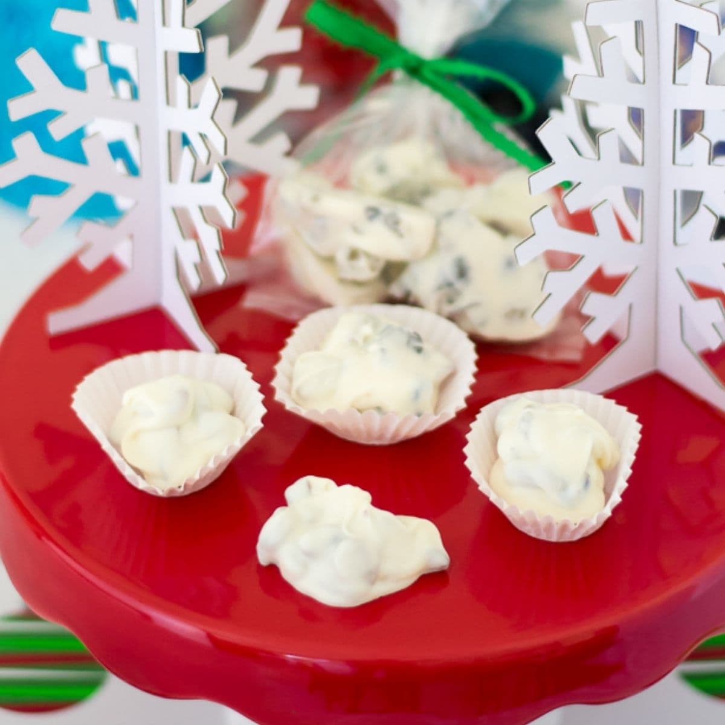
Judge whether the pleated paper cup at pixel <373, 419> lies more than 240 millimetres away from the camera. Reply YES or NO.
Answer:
YES
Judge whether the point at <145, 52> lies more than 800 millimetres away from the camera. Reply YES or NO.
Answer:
NO
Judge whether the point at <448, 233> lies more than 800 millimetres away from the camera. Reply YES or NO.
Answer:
NO
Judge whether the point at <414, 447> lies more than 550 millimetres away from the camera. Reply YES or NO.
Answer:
NO
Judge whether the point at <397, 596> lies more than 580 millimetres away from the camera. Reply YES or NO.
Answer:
NO
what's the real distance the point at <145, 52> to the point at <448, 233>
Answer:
Somewhere around 0.093 metres.
